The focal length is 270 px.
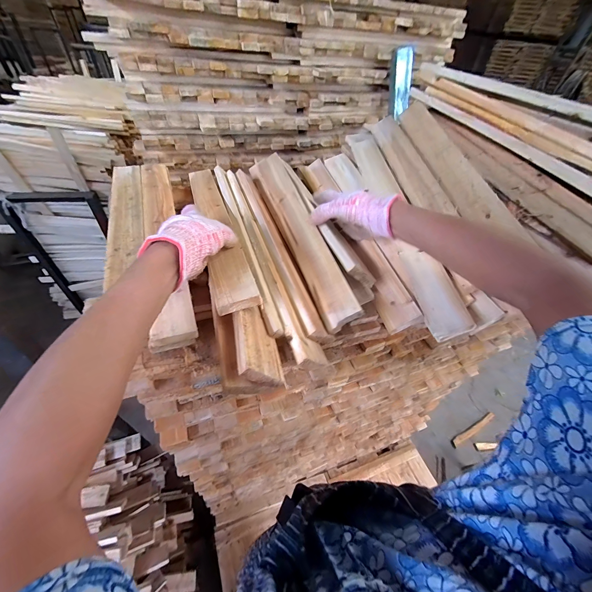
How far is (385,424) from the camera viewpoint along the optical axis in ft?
3.604

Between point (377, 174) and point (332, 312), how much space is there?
13.98 inches

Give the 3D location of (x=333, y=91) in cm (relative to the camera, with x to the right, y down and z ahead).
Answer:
(11.2, -61.7, 83.0)

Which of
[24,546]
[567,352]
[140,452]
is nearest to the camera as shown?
[24,546]

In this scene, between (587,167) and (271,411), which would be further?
(271,411)

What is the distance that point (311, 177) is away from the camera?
0.668 m

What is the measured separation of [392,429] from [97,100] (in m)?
2.143

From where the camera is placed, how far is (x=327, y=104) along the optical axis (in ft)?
2.761

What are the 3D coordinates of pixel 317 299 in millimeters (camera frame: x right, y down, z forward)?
(31, 6, 399)

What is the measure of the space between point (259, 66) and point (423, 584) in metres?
0.984

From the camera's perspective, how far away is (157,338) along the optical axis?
0.326 m

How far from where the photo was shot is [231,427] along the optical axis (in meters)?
0.631

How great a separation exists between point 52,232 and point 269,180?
145.3 cm

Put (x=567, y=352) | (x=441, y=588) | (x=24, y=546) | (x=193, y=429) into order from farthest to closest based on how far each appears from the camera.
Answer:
(x=193, y=429), (x=567, y=352), (x=441, y=588), (x=24, y=546)

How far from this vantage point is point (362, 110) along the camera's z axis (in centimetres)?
89.6

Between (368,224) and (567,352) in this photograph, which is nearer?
(567,352)

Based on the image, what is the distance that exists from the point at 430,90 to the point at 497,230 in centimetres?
35.1

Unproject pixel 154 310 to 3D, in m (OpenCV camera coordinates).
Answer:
(-0.142, 0.014, 0.274)

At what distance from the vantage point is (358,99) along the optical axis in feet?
2.832

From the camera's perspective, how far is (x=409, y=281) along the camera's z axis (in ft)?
1.401

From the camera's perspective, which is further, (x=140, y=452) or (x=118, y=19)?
(x=140, y=452)

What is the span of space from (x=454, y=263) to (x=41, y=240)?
188.3 cm

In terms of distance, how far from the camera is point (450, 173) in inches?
18.88
